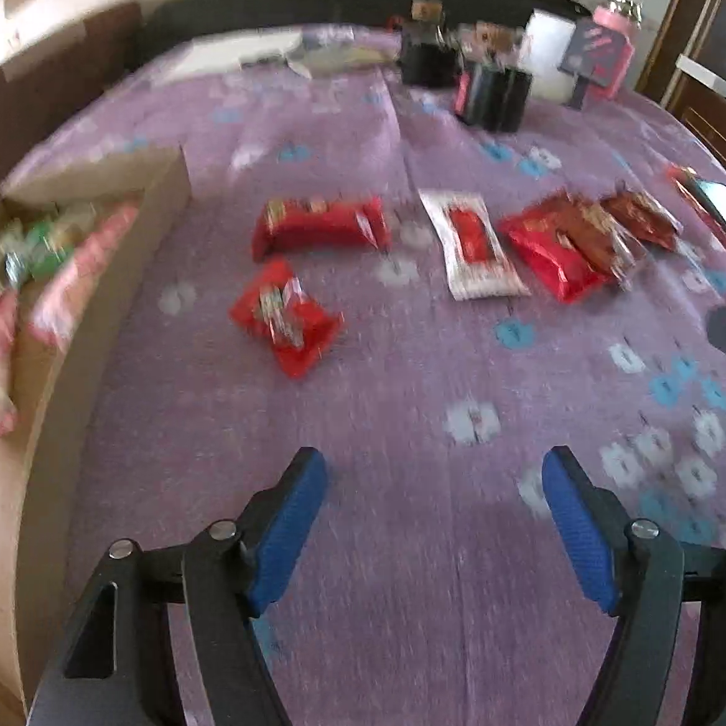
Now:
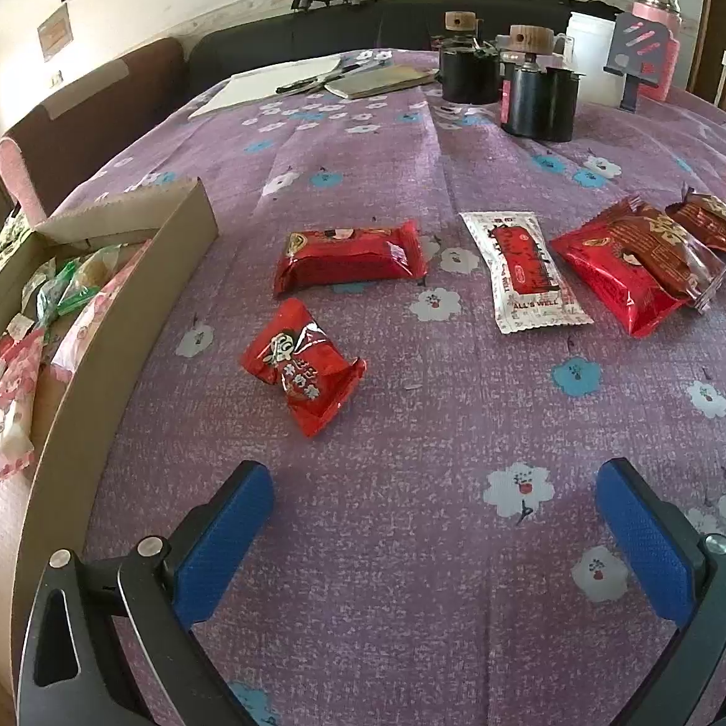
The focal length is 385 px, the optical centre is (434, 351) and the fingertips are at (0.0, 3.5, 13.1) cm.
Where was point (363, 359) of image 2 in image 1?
[340, 314]
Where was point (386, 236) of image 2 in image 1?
[355, 210]
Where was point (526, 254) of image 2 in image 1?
[475, 232]
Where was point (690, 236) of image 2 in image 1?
[619, 226]
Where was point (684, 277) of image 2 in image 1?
[610, 259]
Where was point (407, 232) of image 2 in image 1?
[373, 208]
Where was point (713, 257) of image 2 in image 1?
[638, 245]
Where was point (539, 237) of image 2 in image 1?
[486, 219]
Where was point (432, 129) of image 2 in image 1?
[392, 114]
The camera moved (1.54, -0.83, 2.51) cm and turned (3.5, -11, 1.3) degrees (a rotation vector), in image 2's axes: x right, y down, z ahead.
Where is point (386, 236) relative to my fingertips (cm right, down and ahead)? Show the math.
In image 1: (355, 210)
Lens distortion: too large to triangulate
Estimated depth: about 16.1 cm
Right of the camera: about -2.1 cm
Down from the camera: about -5.0 cm
From the fingertips = (right, down, depth) - fingertips = (-2.1, -5.0, 16.1) - (0.0, 3.5, 13.1) = (-2.1, -8.5, 3.0) cm
If I closed now, would that point be between the fingertips? no
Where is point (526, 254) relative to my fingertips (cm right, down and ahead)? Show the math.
In image 1: (475, 232)
Lens distortion: too large to triangulate
Estimated depth: about 15.5 cm
Right of the camera: about 3.9 cm
Down from the camera: about -4.1 cm
From the fingertips = (right, down, depth) - fingertips = (3.9, -4.1, 15.5) - (0.0, 3.5, 13.1) = (3.9, -7.6, 2.4) cm
If I closed now, would that point be between the fingertips? no
